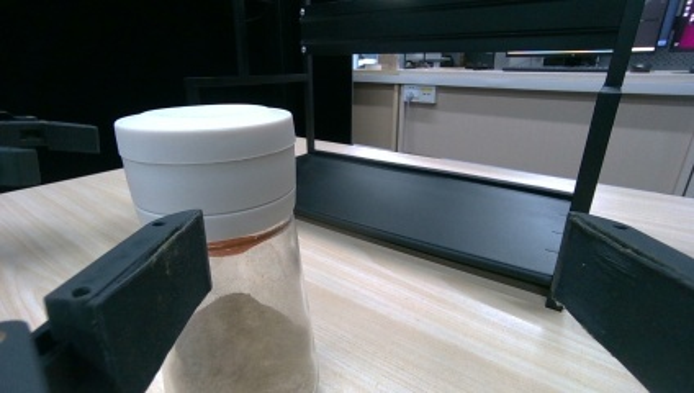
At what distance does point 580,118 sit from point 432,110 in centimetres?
63.3

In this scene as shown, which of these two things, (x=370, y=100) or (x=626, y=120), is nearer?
(x=626, y=120)

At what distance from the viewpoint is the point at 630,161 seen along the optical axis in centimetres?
133.8

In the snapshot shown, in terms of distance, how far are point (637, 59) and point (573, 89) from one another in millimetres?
478

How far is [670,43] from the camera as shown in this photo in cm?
150.0

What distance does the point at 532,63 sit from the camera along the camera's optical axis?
1.847 metres

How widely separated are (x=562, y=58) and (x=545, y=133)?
536 mm

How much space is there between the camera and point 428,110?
70.73 inches

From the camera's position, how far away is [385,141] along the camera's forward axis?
1905 mm

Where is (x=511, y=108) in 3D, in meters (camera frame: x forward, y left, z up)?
(1.574, -0.731, 0.389)

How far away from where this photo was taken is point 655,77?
127.6 centimetres

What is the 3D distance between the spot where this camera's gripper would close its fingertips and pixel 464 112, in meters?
1.731

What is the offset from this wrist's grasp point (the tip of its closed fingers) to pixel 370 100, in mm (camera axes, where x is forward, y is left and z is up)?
(1769, -117, 513)

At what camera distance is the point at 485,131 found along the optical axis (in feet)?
5.476

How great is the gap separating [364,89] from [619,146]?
1154 millimetres

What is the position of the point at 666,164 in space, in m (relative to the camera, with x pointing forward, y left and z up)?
(1.268, -1.148, 0.115)

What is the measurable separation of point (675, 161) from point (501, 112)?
24.98 inches

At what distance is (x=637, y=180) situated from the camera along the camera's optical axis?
4.374 feet

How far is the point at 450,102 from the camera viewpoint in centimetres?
172.5

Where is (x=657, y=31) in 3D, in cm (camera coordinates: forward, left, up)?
(151.9, -132.9, 70.6)

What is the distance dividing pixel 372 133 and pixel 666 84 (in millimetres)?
1202
